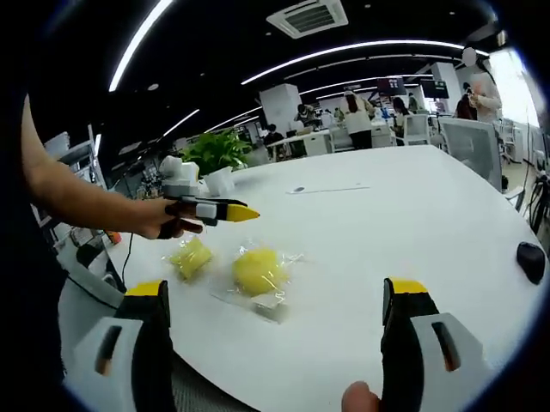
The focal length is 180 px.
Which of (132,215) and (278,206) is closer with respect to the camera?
(132,215)

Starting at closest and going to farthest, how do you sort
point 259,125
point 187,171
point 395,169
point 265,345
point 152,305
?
1. point 152,305
2. point 265,345
3. point 187,171
4. point 395,169
5. point 259,125

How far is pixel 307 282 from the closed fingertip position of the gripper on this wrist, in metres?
0.150

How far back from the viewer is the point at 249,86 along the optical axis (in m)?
4.451

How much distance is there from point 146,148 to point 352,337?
6.830m

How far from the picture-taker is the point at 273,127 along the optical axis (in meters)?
5.193

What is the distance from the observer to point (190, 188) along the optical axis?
0.966ft

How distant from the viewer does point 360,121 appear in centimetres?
216.3

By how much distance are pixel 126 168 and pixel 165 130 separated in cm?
184.4

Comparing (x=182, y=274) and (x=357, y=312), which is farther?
(x=182, y=274)

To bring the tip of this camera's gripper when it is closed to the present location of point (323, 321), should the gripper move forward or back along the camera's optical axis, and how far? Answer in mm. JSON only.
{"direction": "forward", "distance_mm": 58}

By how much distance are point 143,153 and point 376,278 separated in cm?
681.2

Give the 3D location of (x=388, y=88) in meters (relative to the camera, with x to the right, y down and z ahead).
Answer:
(1.864, -1.897, 2.128)

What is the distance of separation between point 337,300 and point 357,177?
0.497 metres

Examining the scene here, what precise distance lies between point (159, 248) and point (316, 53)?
4.484m

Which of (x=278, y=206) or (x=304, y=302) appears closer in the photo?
(x=304, y=302)

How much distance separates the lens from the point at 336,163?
0.844 metres

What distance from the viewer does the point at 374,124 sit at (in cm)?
236.8

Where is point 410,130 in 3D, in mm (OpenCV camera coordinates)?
(1745, -953, 1744)

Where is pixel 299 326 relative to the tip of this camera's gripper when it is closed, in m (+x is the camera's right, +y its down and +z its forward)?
(0.018, 0.101, 0.061)

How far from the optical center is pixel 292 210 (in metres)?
0.508

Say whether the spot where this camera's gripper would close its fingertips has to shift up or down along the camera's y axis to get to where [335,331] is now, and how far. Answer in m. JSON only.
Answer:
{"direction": "down", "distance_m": 0.097}

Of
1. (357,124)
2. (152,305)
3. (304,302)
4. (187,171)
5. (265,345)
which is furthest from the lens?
(357,124)

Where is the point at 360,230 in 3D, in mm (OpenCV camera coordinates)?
(168, 55, 332)

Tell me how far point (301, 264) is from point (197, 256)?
222 millimetres

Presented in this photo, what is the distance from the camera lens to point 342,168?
740mm

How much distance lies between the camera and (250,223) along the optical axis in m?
0.510
